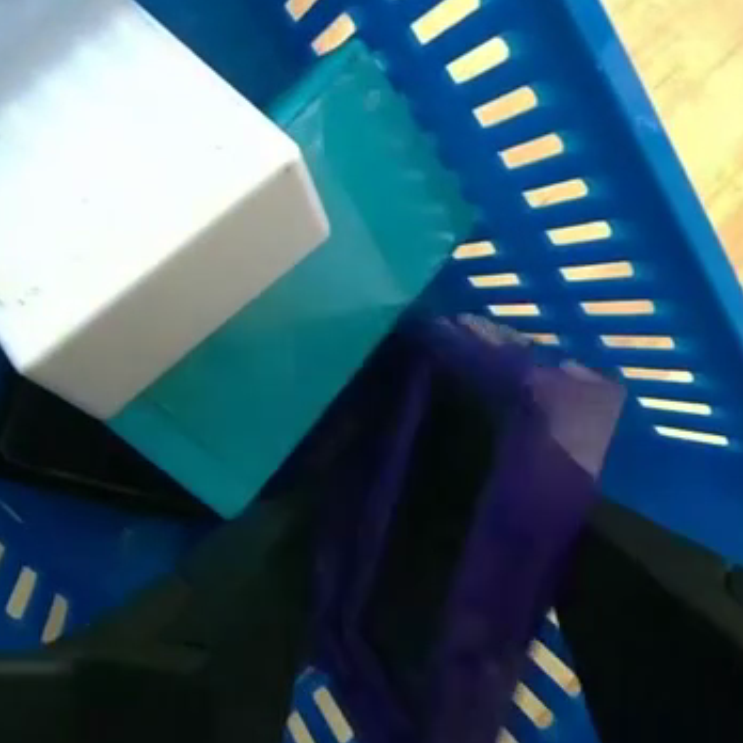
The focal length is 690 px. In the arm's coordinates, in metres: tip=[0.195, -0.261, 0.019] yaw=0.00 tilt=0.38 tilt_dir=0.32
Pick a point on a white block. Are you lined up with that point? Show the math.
White block: at (109, 191)
Where the gripper would land: (432, 503)
Gap right in the image ≈ -0.044 m
Gap up in the image ≈ 0.047 m
Image right, in the arm's axes = (cos(yaw), sin(yaw)) = (cos(0.00), sin(0.00)) = (1.000, 0.000)
Image up, in the arm's axes = (-sin(yaw), cos(yaw)) = (0.000, 1.000)
Move = gap right · image right + gap up · image up = -0.044 · (1.000, 0.000) + 0.047 · (0.000, 1.000) = (-0.044, 0.047) m
Target = tip + move = (0.195, -0.261) + (-0.044, 0.047) = (0.151, -0.214) m
Length of the move = √((-0.044)² + 0.047²) = 0.064 m
Lined up (within 0.02 m)? 0.064 ≥ 0.02, so no
